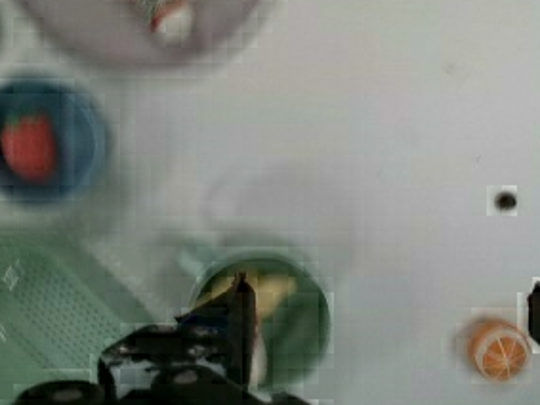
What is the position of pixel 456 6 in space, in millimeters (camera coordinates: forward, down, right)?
(536, -179, 171)

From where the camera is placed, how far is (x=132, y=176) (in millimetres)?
530

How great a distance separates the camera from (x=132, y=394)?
10.6cm

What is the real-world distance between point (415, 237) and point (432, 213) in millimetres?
28

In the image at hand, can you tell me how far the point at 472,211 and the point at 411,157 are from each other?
7.3cm

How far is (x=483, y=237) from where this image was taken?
0.527 meters

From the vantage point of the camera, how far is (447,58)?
535 millimetres

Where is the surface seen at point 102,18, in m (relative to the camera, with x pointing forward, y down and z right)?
(0.497, -0.156, -0.142)

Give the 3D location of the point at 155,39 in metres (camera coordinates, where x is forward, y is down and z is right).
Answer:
(0.501, -0.139, -0.098)

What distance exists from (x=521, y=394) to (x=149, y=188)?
374 mm

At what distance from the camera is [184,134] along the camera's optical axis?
53.1cm

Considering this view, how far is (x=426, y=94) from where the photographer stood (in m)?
0.535

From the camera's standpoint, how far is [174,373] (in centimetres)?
10.4

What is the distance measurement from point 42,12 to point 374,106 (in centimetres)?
29.8

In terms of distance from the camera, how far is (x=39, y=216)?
0.512 metres

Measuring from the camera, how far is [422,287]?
0.522m

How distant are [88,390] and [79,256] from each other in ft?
1.451

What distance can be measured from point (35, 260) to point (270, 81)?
26.0 cm
